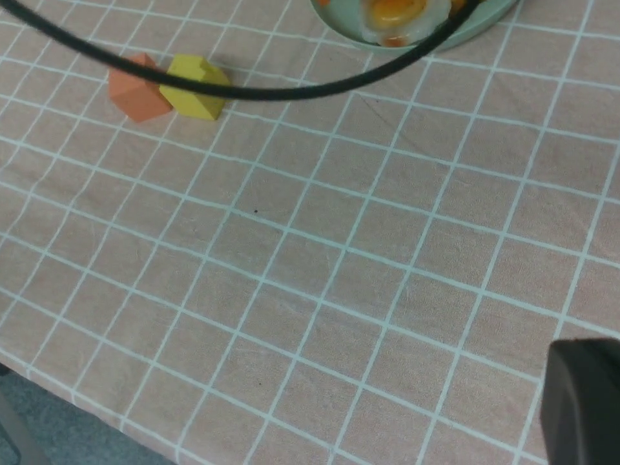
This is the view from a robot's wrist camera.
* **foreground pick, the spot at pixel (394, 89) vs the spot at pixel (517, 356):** The spot at pixel (517, 356).
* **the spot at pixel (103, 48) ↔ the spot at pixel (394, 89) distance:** 298 millimetres.
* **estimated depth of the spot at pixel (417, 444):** 329 millimetres.
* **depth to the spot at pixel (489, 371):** 330 millimetres.
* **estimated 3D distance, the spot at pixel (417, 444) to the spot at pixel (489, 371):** 58 millimetres.
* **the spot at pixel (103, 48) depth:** 572 millimetres.
